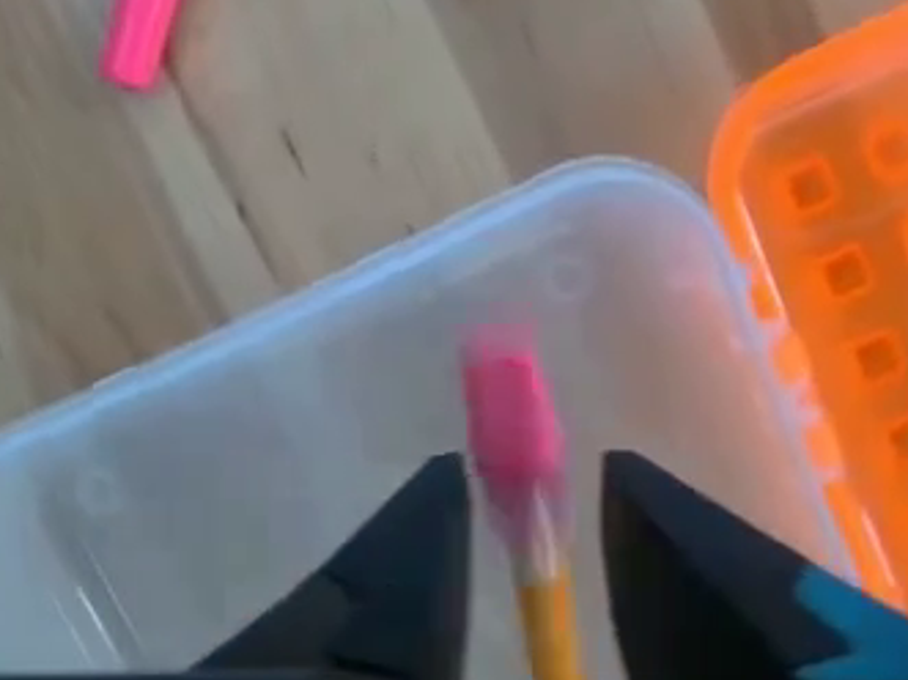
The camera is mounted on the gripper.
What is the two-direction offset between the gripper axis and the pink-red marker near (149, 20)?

6.3 cm to the left, then 5.4 cm up

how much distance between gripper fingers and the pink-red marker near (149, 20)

10.4 cm

